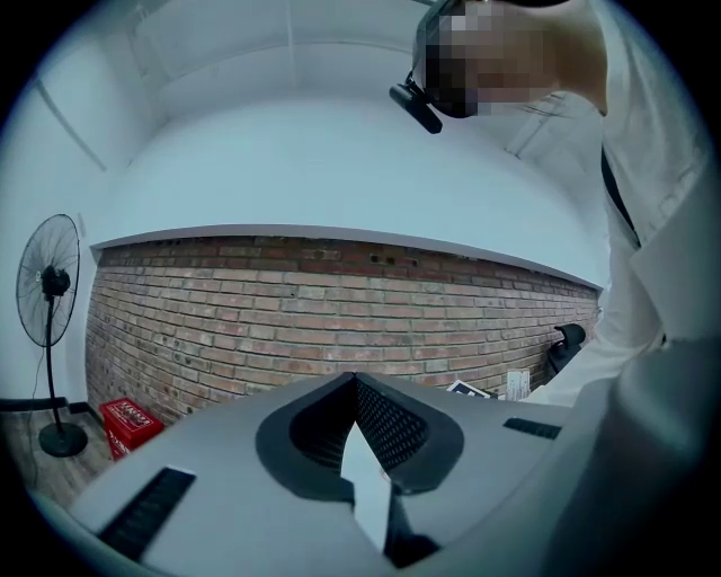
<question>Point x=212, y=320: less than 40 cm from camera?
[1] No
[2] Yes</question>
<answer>[1] No</answer>
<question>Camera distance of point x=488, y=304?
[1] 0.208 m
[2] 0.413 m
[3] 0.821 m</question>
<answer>[3] 0.821 m</answer>
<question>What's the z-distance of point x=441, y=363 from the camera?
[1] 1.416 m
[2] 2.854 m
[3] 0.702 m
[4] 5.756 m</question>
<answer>[3] 0.702 m</answer>
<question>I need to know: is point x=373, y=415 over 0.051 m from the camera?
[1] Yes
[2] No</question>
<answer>[1] Yes</answer>
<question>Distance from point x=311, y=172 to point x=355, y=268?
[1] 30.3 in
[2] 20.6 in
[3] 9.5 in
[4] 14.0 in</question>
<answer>[2] 20.6 in</answer>
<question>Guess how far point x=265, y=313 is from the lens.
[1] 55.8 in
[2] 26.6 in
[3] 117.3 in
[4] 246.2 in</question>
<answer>[2] 26.6 in</answer>
